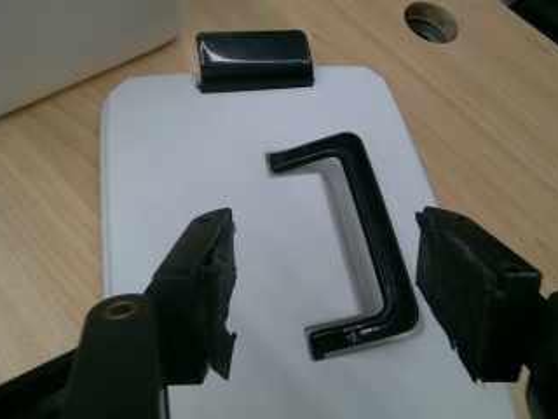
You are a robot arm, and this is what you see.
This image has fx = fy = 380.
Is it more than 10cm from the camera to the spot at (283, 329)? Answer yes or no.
yes
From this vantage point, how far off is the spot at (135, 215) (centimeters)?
Approximately 18.8cm.
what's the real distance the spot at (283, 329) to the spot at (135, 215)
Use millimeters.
They're about 90mm apart.
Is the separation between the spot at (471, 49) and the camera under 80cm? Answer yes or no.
yes
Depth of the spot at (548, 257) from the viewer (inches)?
Close to 9.5in.
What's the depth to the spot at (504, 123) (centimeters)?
The spot at (504, 123) sits about 28.5cm away.
